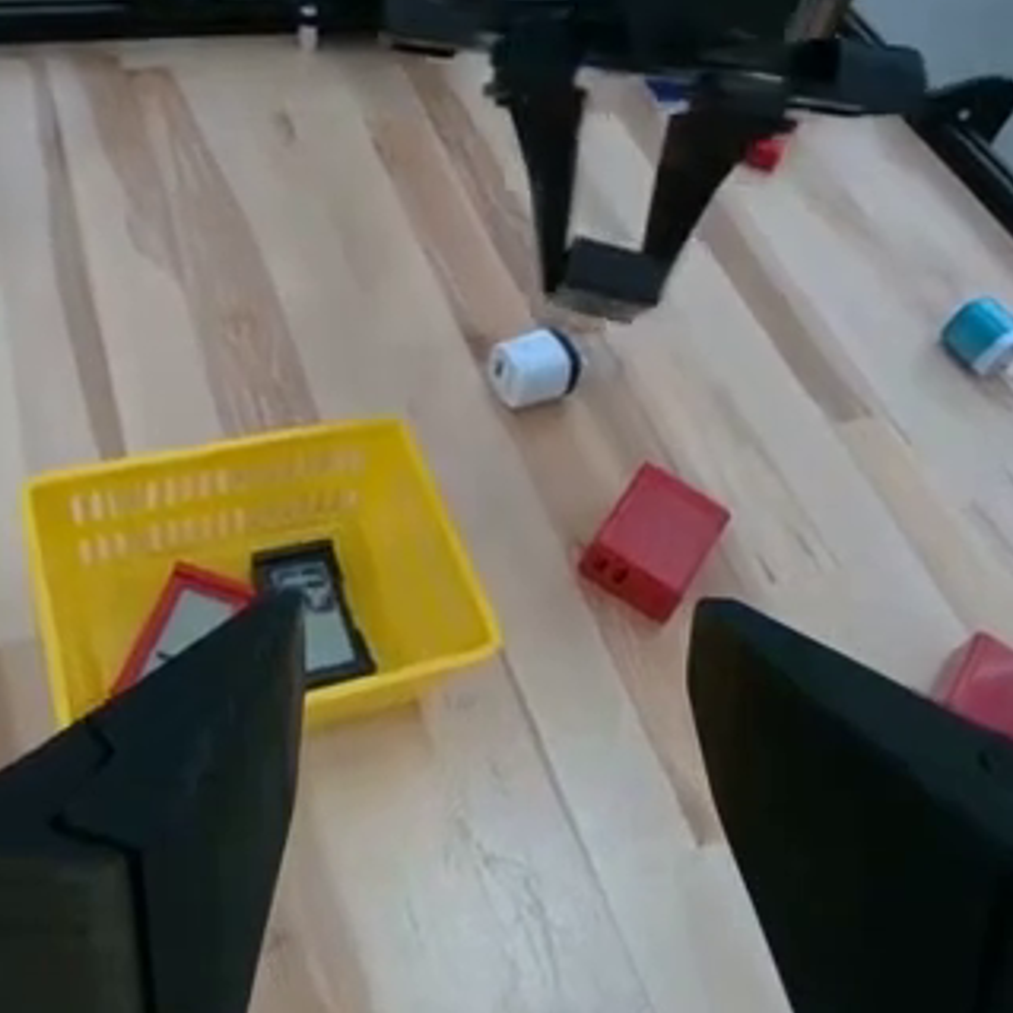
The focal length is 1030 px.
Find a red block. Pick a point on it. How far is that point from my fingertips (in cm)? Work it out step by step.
Where the fingertips would meet: pixel (507, 640), depth ≈ 10.9 cm
Red block: pixel (662, 531), depth ≈ 44.6 cm
Forward = object depth - fingertip depth = 44.6 - 10.9 = 33.7 cm
Right of the fingertips ≈ 10.0 cm
Down from the fingertips ≈ 1.0 cm
Straight-line distance = √(forward² + right² + down²) = √(33.7² + 10.0² + 1.0²) = 35.2 cm
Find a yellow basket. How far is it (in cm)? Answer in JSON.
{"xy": [217, 503], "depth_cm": 41.9}
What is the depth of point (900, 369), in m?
0.578
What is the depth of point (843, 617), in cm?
46.9
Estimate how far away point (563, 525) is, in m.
0.475
